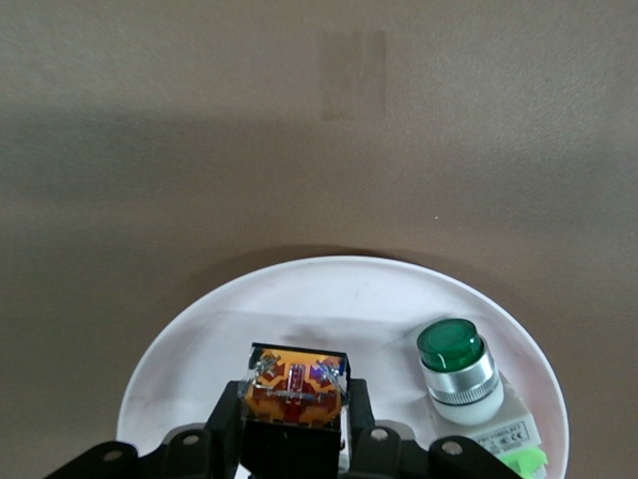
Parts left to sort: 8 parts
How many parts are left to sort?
8 parts
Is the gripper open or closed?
The gripper is closed around a part with an orange top.
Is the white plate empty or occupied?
Occupied
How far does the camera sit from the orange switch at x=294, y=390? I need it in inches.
About 5.5 inches
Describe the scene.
A black gripper holds a small part with an orange and red top and a clear cover over a round white plate. On the right of the plate lies a green push button with a silver collar and a white body. The plate sits on a plain brown surface.
